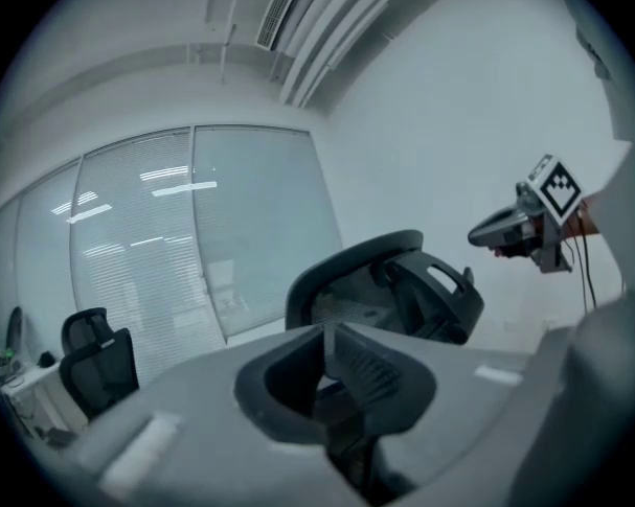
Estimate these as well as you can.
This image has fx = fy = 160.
How far from the camera would you say the point at 267,117 is?
a) 403.9 cm
b) 263.2 cm
c) 111.8 cm
d) 171.5 cm
=> c)
Which is more close to camera, the point at 378,204 or the point at 265,226?
a) the point at 265,226
b) the point at 378,204
=> a)
The point at 311,205 and the point at 249,222: which of them is farther from the lens?
a) the point at 311,205
b) the point at 249,222
=> a)
Depth reading at the point at 333,230?
a) 199.3 cm
b) 130.9 cm
c) 303.6 cm
=> b)
What is the distance between the point at 333,230 and the point at 380,123, measured point to point?
a) 96.2 cm
b) 59.4 cm
c) 36.7 cm
d) 22.6 cm
=> a)
Estimate depth: the point at 380,123.
a) 49.8 cm
b) 97.5 cm
=> b)
